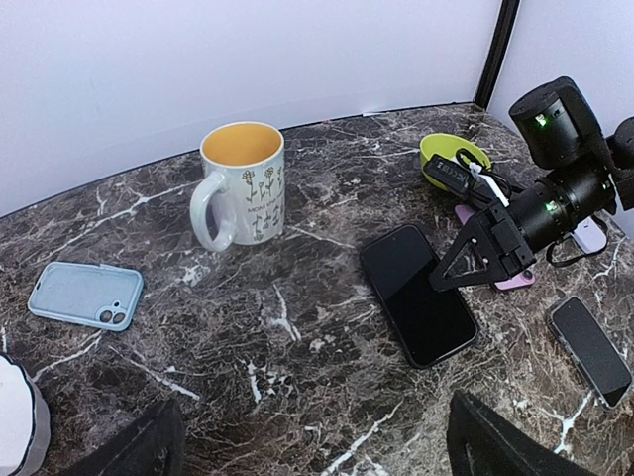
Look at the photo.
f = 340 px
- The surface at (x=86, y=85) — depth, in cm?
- Around 39.2 centimeters.
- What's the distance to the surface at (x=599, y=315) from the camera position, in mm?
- Around 337 millimeters.
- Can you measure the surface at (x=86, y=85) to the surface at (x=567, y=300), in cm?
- Around 72.4 centimeters.
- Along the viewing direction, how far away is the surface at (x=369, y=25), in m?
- Around 0.521 meters.
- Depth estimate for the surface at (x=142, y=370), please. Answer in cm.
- Around 28.8 centimeters.
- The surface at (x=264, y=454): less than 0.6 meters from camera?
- Yes.
